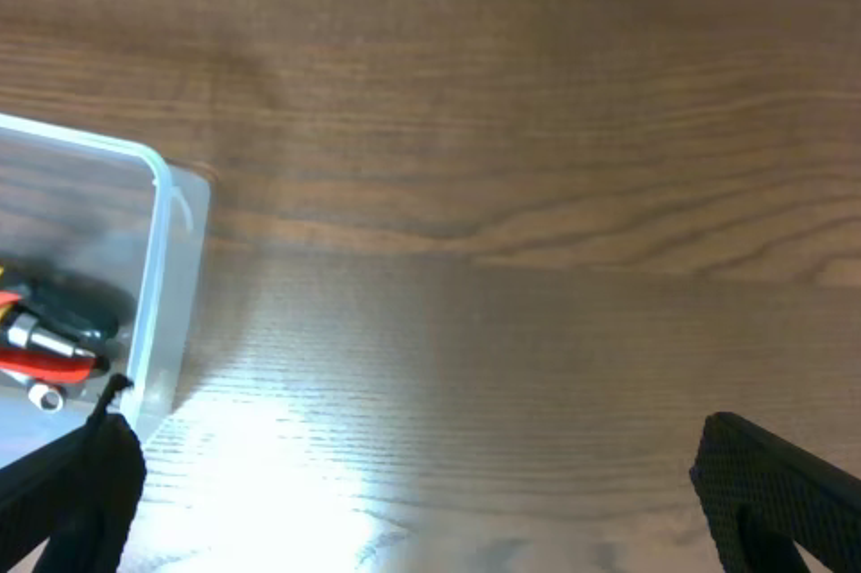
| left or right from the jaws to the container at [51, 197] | left |
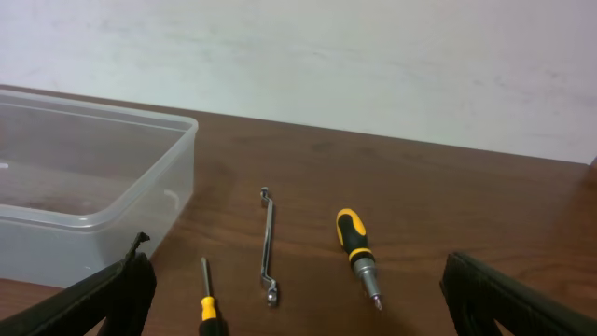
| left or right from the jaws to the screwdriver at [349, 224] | right |
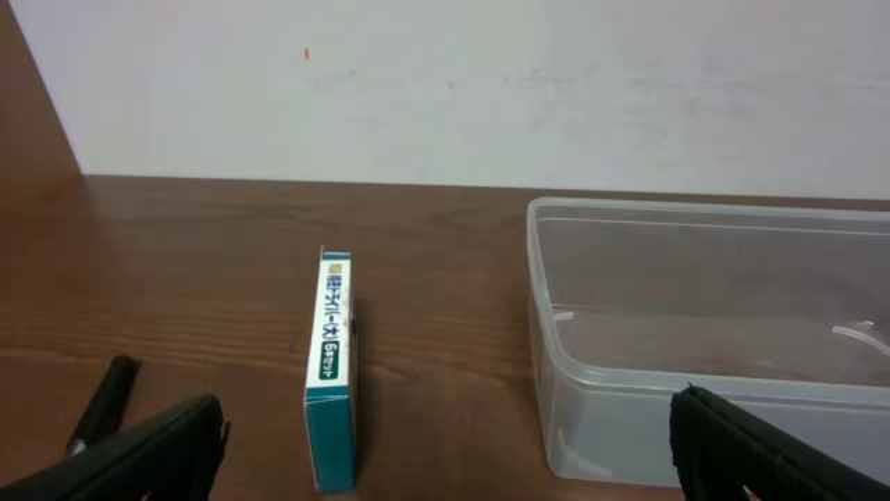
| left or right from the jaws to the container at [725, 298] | right |
